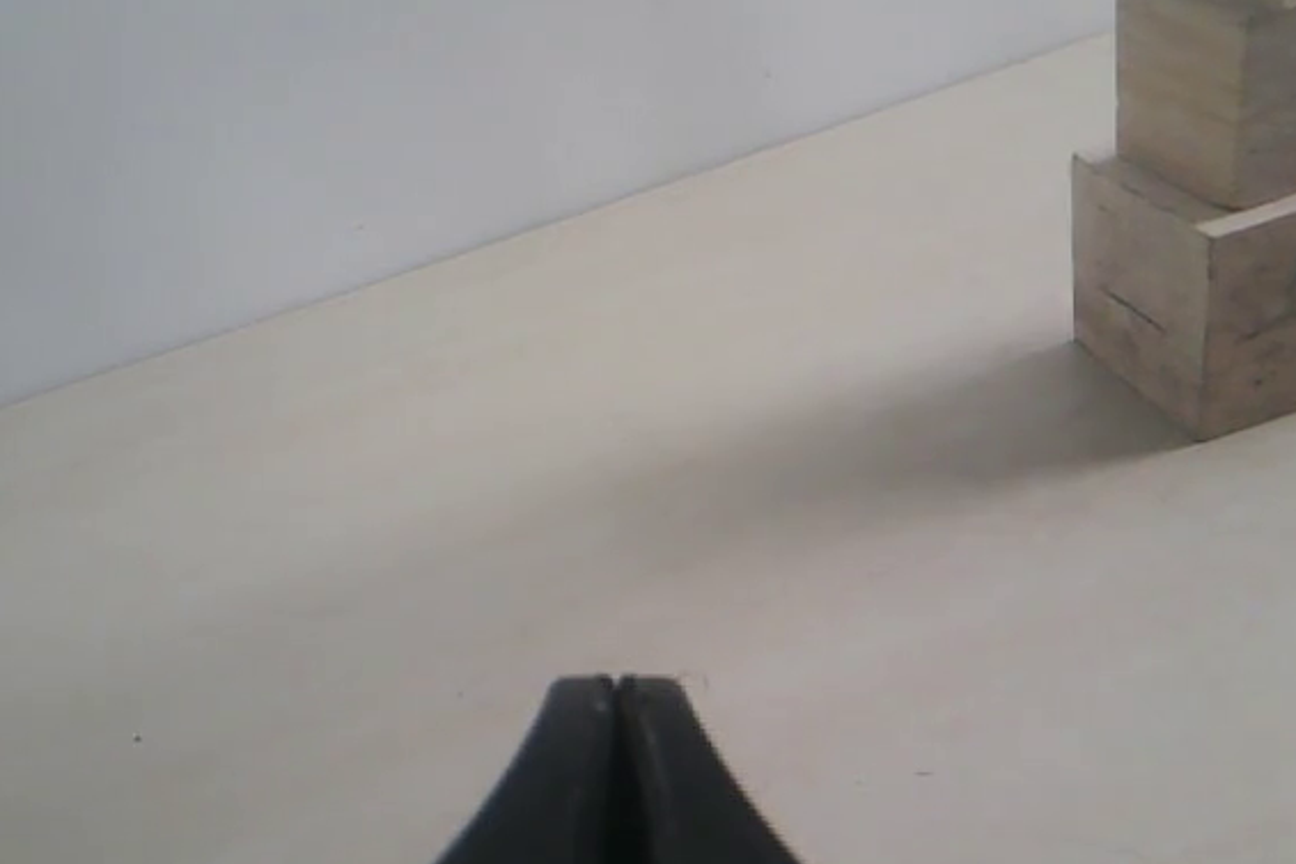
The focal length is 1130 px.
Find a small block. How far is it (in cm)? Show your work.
Location: (1232, 90)
Edge pixels: (1235, 5), (1235, 207)
Apparent size = 207 - 5 = 202 px
True size ≈ 6.0 cm
Distance = focal length · true size / apparent size = 1130 · 6.0 / 202 = 33.6 cm
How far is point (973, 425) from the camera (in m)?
0.42
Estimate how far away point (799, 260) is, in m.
0.56
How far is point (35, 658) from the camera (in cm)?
45.3
